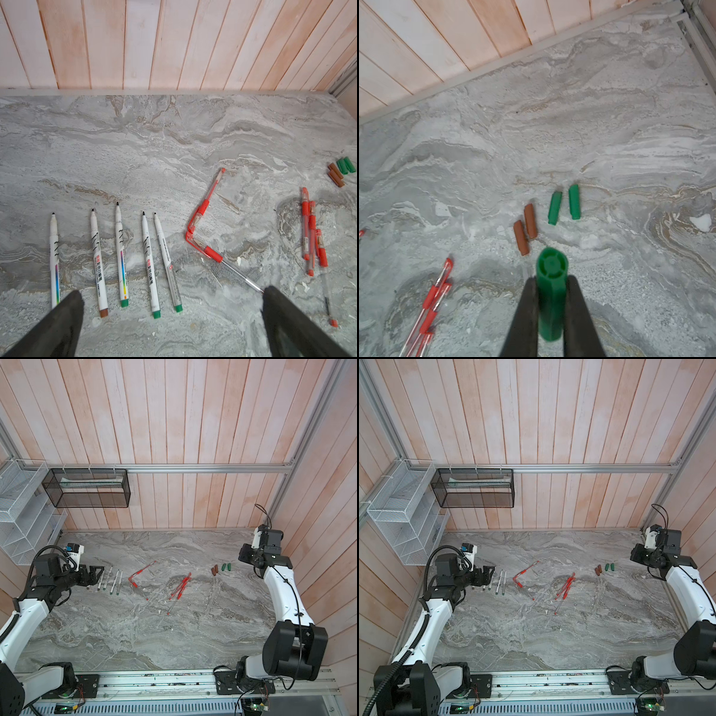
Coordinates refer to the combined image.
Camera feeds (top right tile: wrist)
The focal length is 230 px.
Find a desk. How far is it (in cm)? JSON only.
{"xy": [645, 127], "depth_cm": 31.3}
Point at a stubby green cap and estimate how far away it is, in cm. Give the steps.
Location: (551, 270)
Edges: (546, 341), (553, 248)
Size in pixels = √((553 - 546)² + (341 - 248)²) = 93 px
Physical size ≈ 3.6 cm
Distance = focal length × physical size / size in pixels = 230 × 3.6 / 93 = 8.9 cm
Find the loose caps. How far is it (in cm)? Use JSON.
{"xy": [554, 209], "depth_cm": 30.5}
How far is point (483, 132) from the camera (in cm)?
38.8
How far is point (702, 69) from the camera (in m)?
0.330
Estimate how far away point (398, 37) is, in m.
0.389
